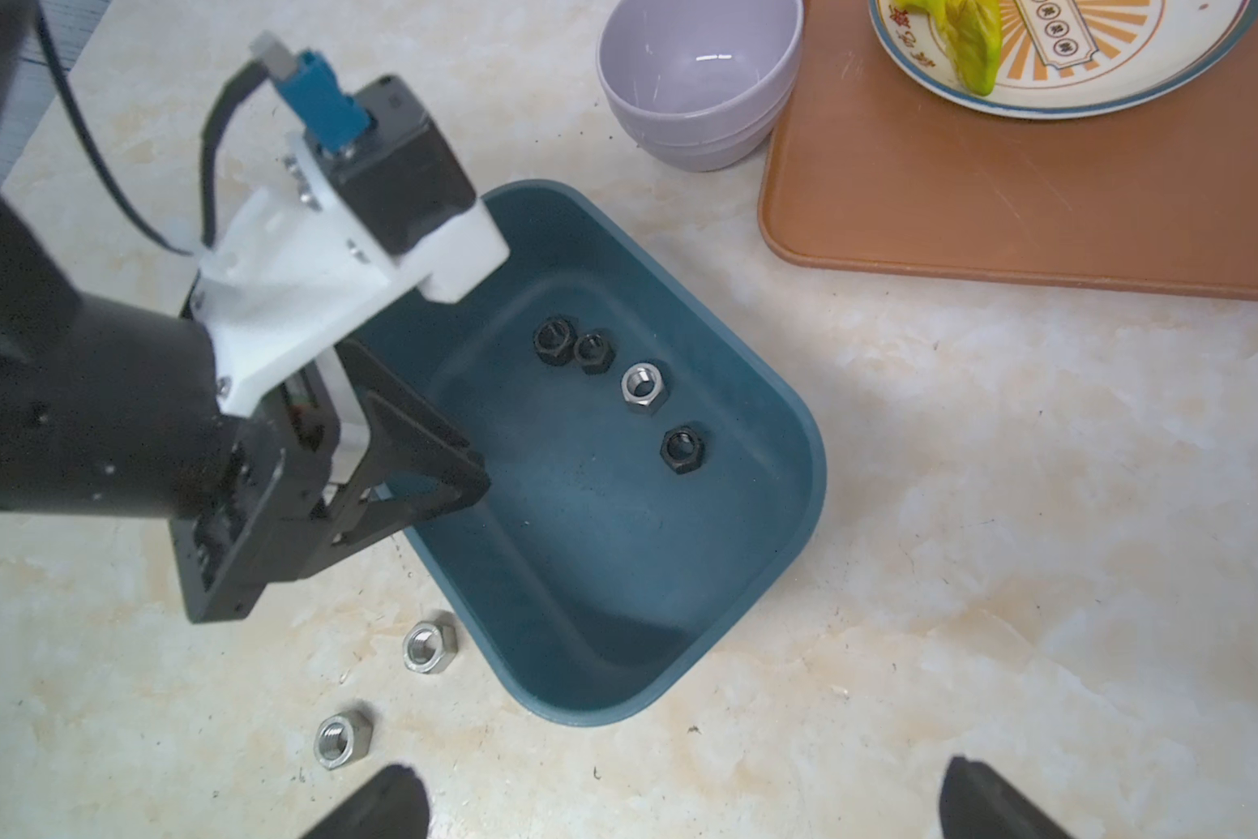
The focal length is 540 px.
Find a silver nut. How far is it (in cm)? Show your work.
Position in the image: (342, 740)
Opposite edges: (314, 751), (371, 726)
Size in the image = √((371 - 314)² + (751 - 726)²) = 62 px
Real size ≈ 3.2 cm
Distance from the camera = focal length · real size / size in the image = 540 · 3.2 / 62 = 27.9 cm
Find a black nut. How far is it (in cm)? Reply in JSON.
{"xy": [682, 449], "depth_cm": 29.1}
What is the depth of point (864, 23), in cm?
34.7
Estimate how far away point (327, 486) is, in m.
0.168
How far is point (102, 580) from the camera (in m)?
0.354
